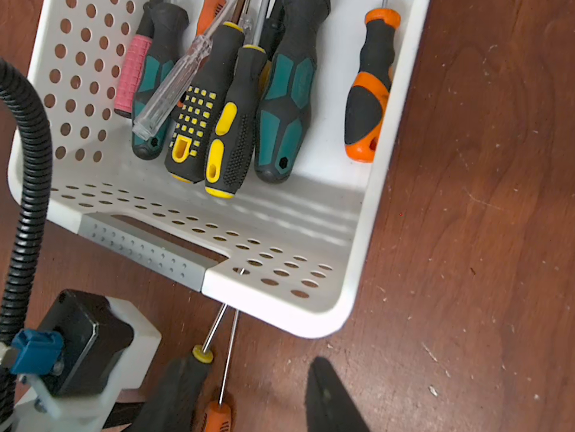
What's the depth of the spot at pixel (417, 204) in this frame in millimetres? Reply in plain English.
Somewhere near 235 millimetres.
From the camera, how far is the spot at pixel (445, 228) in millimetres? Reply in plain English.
The depth is 231 millimetres.
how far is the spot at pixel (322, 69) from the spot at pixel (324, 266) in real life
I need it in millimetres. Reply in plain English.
About 112 millimetres apart.
